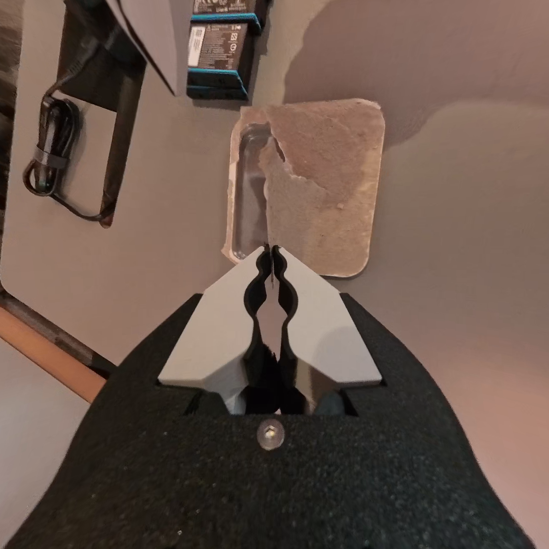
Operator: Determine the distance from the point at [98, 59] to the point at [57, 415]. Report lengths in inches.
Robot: roughly 16.0 inches
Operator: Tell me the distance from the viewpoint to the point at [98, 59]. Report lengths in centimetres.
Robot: 23.3 centimetres or so.
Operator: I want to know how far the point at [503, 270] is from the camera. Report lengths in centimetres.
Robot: Around 15.8 centimetres.
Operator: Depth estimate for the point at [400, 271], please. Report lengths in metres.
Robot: Roughly 0.177 metres.
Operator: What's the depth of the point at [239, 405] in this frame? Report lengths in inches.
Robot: That's 8.8 inches.
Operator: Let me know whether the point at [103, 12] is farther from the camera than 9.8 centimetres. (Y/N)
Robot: Y
